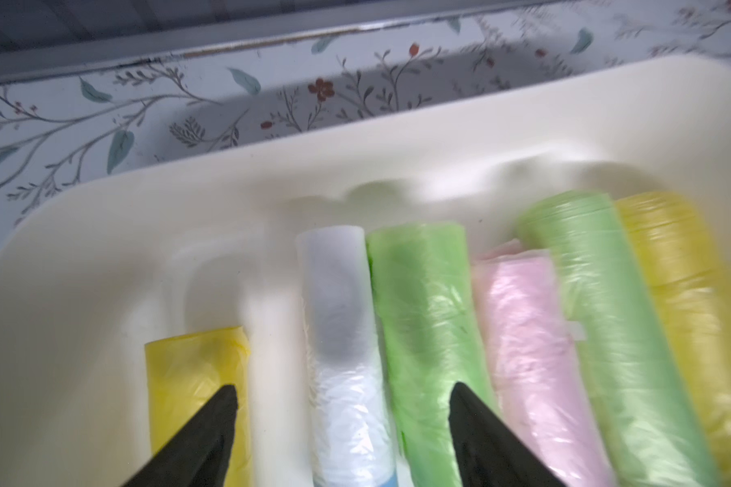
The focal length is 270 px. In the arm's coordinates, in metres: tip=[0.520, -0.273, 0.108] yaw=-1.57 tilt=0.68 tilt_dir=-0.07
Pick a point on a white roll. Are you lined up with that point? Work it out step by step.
White roll: pixel (339, 321)
Spot straight below the gripper: (336, 373)
Error right in the image ≈ 0.002 m
Error up in the image ≈ 0.022 m
Image right, in the arm's axes = (cos(yaw), sin(yaw)) = (cos(-1.57), sin(-1.57)) = (0.001, -1.000)
Image up, in the arm's axes = (-sin(yaw), cos(yaw)) = (1.000, 0.001)
Move = error right × image right + error up × image up = 0.002 × (0.001, -1.000) + 0.022 × (1.000, 0.001) = (0.022, -0.002) m
Goal = tip + move = (0.520, -0.273) + (0.022, -0.002) = (0.542, -0.275) m
Distance to move = √(0.022² + (-0.002)²) = 0.022 m
Lined up (within 0.02 m)? 0.022 ≥ 0.02, so no
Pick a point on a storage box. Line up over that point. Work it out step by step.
Storage box: pixel (77, 261)
Spot straight below the gripper: (336, 373)
Error right in the image ≈ -0.125 m
Error up in the image ≈ 0.049 m
Image right, in the arm's axes = (cos(yaw), sin(yaw)) = (cos(-1.57), sin(-1.57)) = (0.001, -1.000)
Image up, in the arm's axes = (-sin(yaw), cos(yaw)) = (1.000, 0.001)
Move = error right × image right + error up × image up = -0.125 × (0.001, -1.000) + 0.049 × (1.000, 0.001) = (0.049, 0.125) m
Goal = tip + move = (0.520, -0.273) + (0.049, 0.125) = (0.569, -0.148) m
Distance to move = √(0.049² + 0.125²) = 0.134 m
Lined up before the move (within 0.02 m)? 0.134 ≥ 0.02, so no
